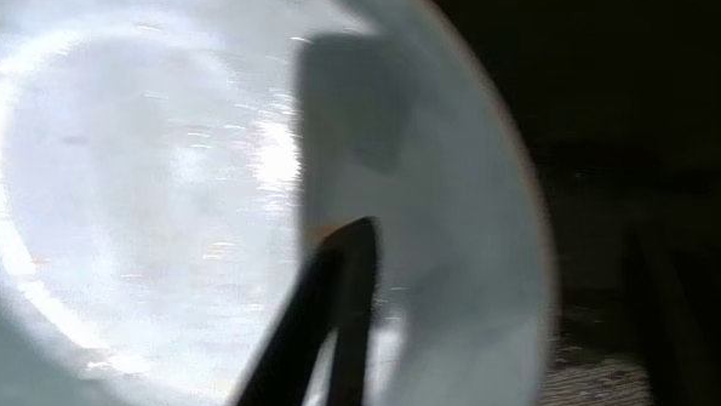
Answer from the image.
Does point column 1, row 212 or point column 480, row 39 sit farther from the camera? point column 1, row 212
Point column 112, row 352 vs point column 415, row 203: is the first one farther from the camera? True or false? true
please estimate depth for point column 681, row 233 5.4 inches
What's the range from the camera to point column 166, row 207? 5.9 inches
